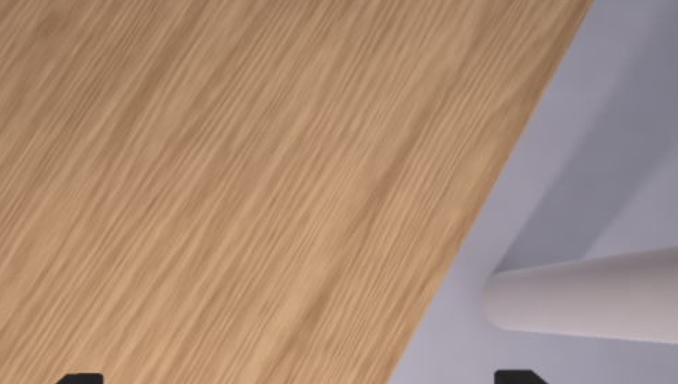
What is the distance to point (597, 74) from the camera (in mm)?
1011

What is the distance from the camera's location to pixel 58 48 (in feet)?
0.875

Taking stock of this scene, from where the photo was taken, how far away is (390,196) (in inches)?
10.77

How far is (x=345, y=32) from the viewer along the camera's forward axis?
28.7cm

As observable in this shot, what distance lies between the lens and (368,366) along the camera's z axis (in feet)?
0.841

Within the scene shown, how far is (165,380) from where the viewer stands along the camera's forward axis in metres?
0.243

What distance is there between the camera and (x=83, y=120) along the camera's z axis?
0.261 metres

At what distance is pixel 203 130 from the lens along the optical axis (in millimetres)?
268

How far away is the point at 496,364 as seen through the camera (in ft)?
2.923
